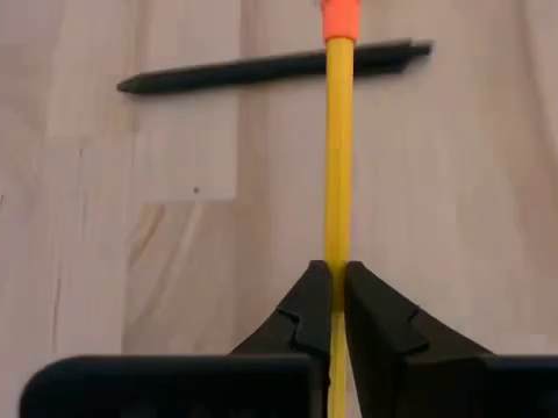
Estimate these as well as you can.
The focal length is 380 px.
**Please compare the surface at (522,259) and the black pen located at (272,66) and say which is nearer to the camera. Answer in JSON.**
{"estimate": "surface at (522,259)"}

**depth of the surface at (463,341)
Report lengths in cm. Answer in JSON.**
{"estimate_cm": 6.2}

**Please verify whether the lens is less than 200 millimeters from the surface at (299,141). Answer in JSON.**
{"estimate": true}

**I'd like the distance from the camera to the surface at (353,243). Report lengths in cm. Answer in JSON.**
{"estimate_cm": 15.3}

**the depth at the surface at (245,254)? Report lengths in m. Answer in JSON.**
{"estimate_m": 0.157}

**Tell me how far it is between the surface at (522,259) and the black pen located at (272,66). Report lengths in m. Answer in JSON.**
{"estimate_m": 0.135}

